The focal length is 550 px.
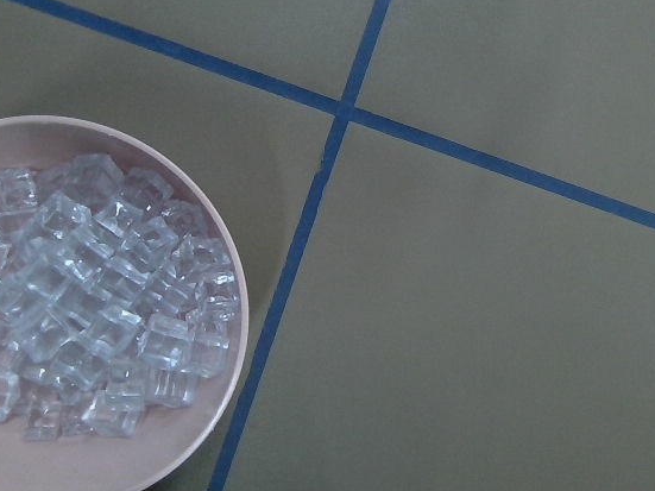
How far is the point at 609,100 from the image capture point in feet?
1.24

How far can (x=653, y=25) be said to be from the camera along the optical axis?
1.229ft

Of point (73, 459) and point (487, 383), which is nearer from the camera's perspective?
point (73, 459)

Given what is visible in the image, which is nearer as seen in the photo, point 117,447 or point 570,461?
point 117,447

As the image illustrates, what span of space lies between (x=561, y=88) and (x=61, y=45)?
33.9 centimetres

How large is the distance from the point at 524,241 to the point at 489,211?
0.111ft

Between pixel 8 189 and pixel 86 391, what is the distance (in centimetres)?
12.6

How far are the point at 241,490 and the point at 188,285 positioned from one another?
0.16 metres

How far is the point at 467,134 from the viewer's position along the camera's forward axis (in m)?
0.38

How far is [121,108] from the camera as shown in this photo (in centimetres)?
36.9

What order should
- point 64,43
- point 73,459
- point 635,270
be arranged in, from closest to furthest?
point 73,459, point 64,43, point 635,270

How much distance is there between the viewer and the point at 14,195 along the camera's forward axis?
0.33 metres

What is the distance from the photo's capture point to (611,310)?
0.39 m

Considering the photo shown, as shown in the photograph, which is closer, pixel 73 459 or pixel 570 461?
pixel 73 459

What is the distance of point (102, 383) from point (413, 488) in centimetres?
22.4

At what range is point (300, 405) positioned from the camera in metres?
0.39

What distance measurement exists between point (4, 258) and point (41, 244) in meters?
0.03

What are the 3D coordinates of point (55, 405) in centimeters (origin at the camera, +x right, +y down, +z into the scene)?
(-16.3, 9.6, 33.6)

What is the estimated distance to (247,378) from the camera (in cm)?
38.6

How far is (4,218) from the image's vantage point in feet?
1.07

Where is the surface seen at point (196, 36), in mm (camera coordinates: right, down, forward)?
(-87, -140, 366)

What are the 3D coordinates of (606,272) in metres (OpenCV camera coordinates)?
(0.200, 0.020, 0.387)

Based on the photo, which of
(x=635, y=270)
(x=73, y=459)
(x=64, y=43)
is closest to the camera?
(x=73, y=459)
